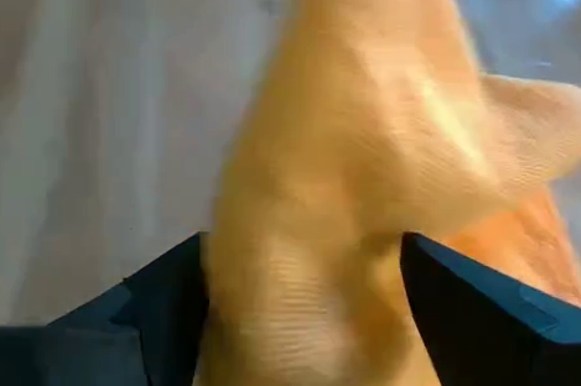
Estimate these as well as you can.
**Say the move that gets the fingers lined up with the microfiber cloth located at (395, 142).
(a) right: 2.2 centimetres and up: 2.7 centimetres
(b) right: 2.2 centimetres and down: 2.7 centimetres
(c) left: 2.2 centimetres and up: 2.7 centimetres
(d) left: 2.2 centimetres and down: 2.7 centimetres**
(a) right: 2.2 centimetres and up: 2.7 centimetres

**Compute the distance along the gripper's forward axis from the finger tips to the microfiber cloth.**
1.3 centimetres.

